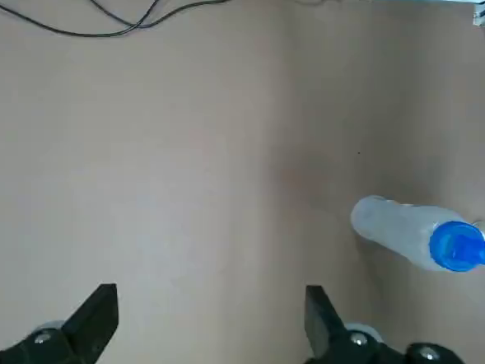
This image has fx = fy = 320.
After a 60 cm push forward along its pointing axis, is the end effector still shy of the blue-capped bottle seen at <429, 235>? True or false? False.
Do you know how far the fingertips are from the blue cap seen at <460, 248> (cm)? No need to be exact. About 37 cm from the blue cap seen at <460, 248>.
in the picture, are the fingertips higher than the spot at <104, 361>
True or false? True.
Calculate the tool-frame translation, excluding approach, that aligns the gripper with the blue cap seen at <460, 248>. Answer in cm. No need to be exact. In the gripper's own frame, pointing the fingers straight at the blue cap seen at <460, 248> calls for a shift of 28 cm right and 5 cm down.
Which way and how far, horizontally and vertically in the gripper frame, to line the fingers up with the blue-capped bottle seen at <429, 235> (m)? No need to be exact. The in-plane displacement from the gripper axis to the blue-capped bottle seen at <429, 235> amounts to 0.26 m right and 0.05 m down.
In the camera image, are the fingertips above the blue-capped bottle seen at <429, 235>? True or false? False.
